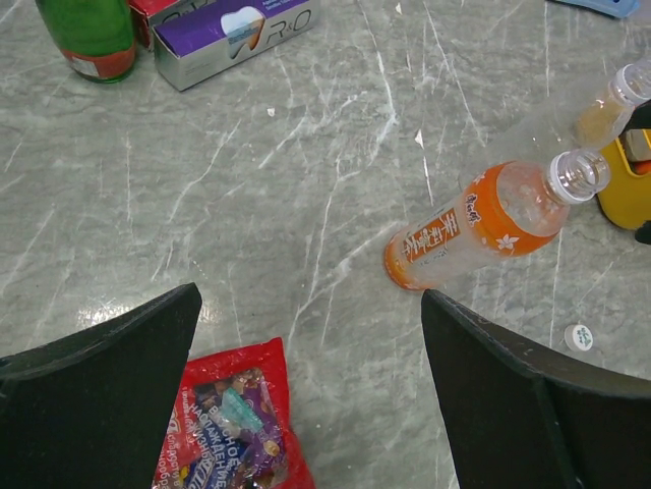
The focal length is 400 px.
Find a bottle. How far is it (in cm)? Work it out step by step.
Position in the image: (512, 211)
Edges: (481, 174), (511, 256)
Size in the image = sqrt((511 - 481)^2 + (256 - 174)^2) = 87 px
Actual size: about 5.9 cm
Distance = focal length * actual size / size in the image = 400 * 5.9 / 87 = 27.1 cm
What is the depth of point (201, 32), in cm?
37.0
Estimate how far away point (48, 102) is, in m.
0.361
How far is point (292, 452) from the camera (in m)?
0.290
